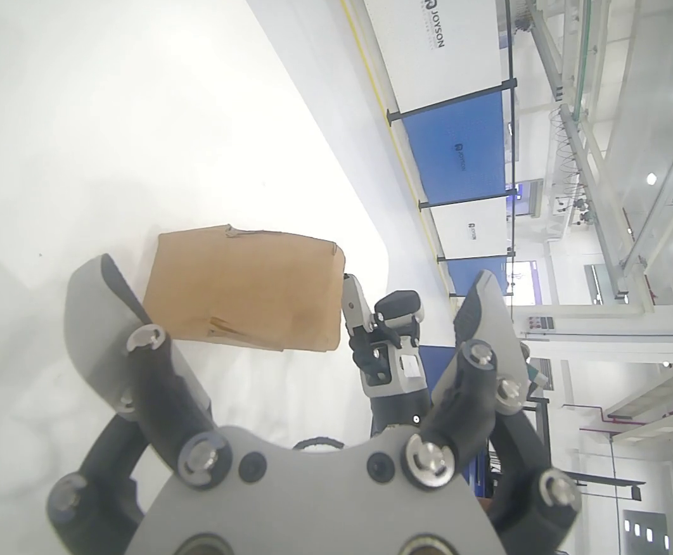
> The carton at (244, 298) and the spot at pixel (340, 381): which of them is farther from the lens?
the spot at pixel (340, 381)
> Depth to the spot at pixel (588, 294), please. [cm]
It's roughly 564.1 centimeters from the lens.
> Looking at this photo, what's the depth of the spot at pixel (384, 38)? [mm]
The depth is 2488 millimeters.
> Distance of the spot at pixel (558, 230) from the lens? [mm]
Depth: 5800 millimeters.
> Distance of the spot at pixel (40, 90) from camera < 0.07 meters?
no
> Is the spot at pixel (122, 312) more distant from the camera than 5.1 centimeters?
yes
